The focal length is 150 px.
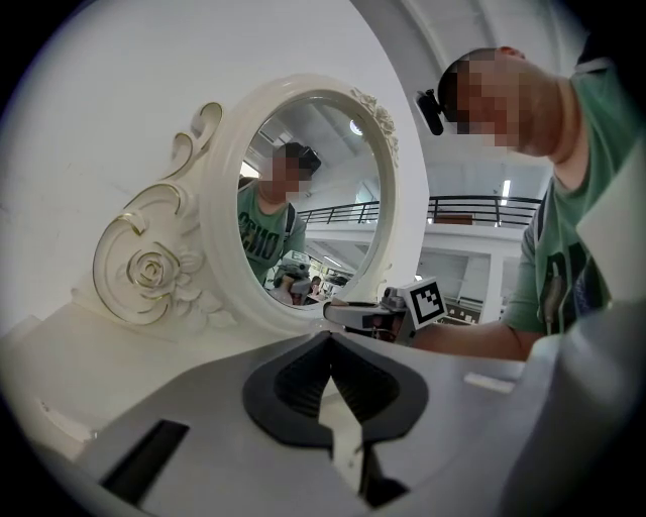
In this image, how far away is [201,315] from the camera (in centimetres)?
17.2

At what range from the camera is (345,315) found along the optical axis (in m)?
0.230

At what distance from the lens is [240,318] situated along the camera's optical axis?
0.681 feet

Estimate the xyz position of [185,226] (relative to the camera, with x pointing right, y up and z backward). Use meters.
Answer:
(-0.170, 0.038, -0.145)

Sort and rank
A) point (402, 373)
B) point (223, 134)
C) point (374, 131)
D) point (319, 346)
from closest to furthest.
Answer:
point (402, 373)
point (319, 346)
point (223, 134)
point (374, 131)

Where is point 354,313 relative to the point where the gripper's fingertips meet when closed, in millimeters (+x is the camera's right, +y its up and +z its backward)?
(39, -34, -117)

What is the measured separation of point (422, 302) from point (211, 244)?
306 millimetres

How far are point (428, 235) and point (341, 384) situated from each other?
3.422 meters

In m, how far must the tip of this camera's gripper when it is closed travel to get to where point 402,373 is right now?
0.064

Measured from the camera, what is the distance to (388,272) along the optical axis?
517 millimetres

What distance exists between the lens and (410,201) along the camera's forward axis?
0.646 m

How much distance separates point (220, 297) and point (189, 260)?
6.6cm

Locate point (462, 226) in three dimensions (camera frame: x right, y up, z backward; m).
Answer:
(2.582, 0.583, -2.251)

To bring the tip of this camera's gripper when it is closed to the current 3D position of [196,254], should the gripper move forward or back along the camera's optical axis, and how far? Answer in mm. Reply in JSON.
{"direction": "forward", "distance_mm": 49}

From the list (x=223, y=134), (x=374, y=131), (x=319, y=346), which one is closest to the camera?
(x=319, y=346)

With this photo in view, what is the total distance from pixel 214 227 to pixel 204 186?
5.4 centimetres

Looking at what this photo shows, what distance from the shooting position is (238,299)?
19.9 cm

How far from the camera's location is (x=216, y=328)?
188mm

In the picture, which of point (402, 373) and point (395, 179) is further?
point (395, 179)

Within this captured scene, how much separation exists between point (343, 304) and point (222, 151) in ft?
0.964

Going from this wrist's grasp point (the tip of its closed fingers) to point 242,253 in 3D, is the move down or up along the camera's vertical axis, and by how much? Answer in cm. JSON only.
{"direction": "up", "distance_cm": 5.9}

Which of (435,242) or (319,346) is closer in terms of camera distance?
(319,346)

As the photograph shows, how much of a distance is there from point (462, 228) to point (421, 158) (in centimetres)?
232.3

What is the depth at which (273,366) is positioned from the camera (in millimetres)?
63

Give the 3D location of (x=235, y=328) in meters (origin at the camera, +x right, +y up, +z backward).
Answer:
(-0.140, -0.111, -0.206)

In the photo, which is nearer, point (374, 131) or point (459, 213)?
point (374, 131)

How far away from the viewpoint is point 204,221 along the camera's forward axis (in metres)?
0.158
